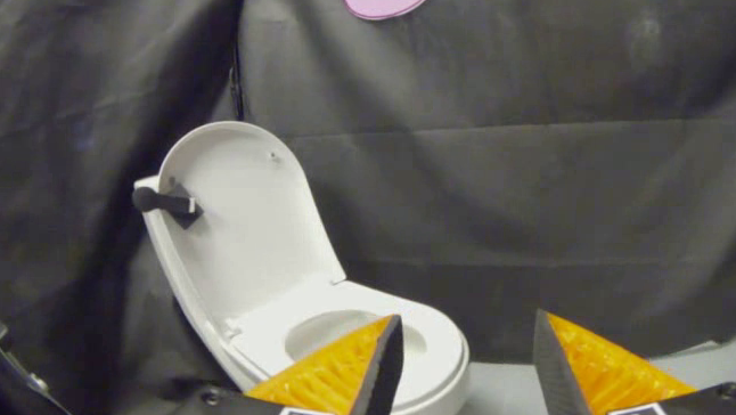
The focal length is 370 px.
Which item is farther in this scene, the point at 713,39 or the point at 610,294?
the point at 610,294

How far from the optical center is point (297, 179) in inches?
31.84

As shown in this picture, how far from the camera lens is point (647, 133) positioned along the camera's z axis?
0.601m

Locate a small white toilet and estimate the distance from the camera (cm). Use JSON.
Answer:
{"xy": [309, 298], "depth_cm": 76.5}

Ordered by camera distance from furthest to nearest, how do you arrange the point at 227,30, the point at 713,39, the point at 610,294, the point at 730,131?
the point at 227,30
the point at 610,294
the point at 730,131
the point at 713,39

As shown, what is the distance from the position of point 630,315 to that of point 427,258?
1.826 feet

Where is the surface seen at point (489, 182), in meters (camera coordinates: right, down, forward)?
(0.270, -0.062, 0.802)

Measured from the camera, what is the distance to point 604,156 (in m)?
0.663

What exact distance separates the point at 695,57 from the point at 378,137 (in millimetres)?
765

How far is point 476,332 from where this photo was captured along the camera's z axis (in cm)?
96.0

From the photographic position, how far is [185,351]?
76.3cm

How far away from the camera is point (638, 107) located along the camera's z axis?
59.0 centimetres

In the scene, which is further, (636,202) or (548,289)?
(548,289)

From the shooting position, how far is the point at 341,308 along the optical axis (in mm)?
712

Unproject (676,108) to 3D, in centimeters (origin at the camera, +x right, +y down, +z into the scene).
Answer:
(62.2, -23.0, 54.9)

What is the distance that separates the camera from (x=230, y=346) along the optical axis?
624 mm

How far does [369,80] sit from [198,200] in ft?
1.660

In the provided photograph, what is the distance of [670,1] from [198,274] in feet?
3.677
